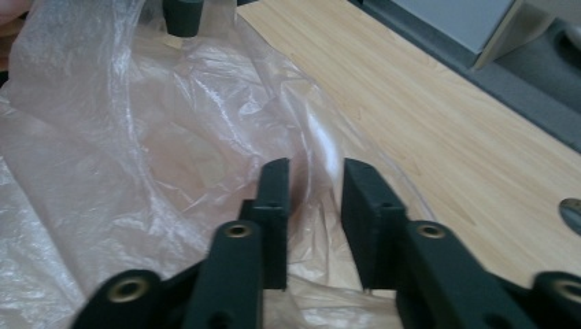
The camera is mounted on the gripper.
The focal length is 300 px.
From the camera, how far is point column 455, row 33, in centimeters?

139.6 cm

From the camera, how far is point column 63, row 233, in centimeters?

21.5 cm

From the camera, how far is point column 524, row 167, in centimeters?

34.1 cm

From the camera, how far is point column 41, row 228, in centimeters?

21.7 cm

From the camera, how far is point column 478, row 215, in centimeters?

30.4 cm

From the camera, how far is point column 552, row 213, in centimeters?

30.9 cm

